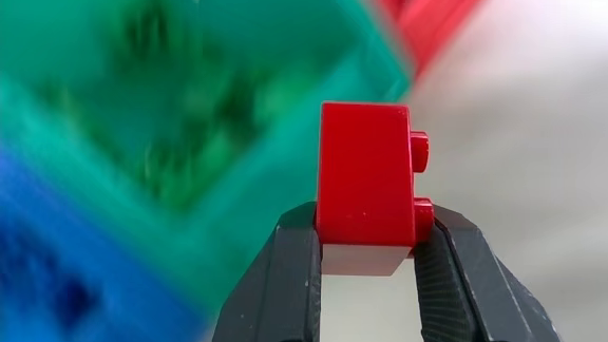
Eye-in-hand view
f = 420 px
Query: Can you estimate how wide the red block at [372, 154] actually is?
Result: approximately 1.9 centimeters
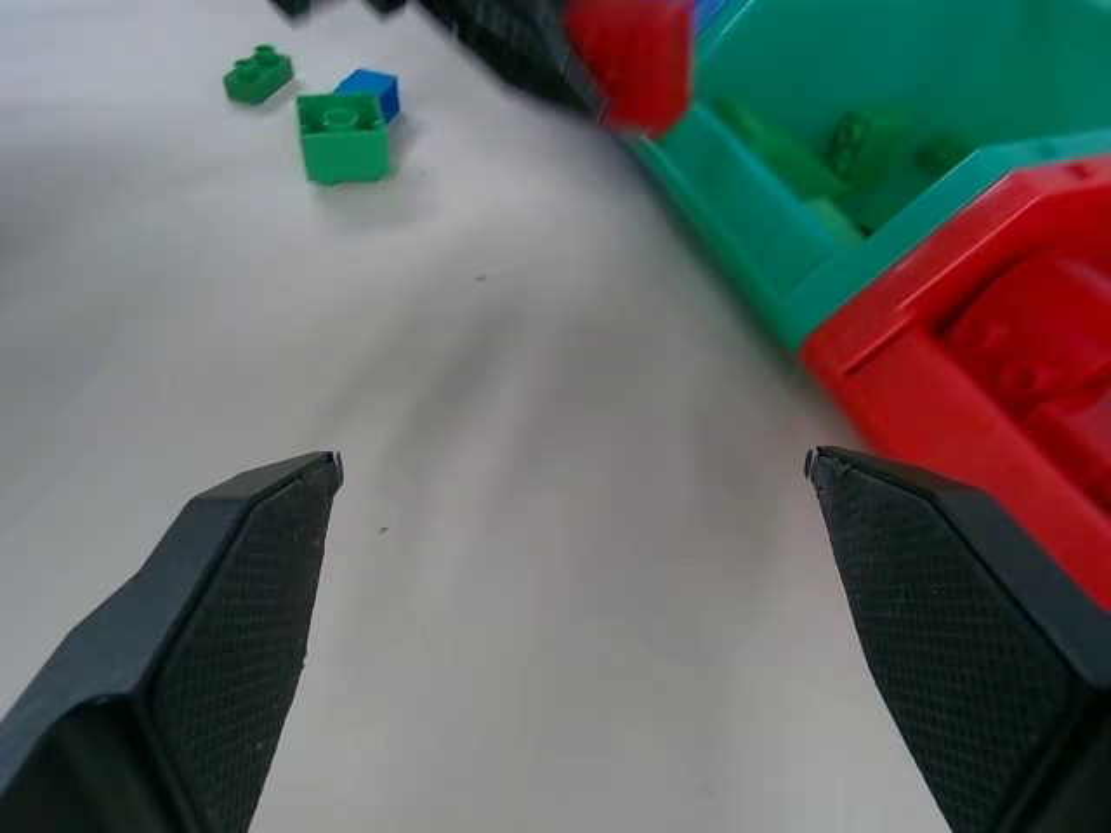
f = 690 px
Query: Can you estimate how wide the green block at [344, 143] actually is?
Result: approximately 3.1 centimeters
